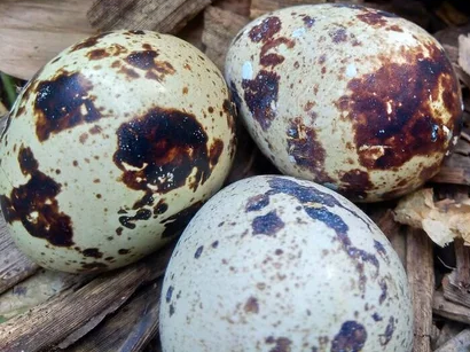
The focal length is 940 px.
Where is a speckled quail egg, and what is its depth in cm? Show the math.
Location: (346, 96)
Endpoints: (229, 48), (454, 142)
Span in pixels = √((454 − 229)² + (142 − 48)²) = 244 px
Physical span ≈ 3.2 cm
Distance from the camera = focal length × physical span / span in pixels = 940 × 3.2 / 244 = 12.3 cm
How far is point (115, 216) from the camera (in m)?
0.117
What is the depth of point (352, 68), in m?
0.122
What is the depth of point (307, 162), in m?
0.124
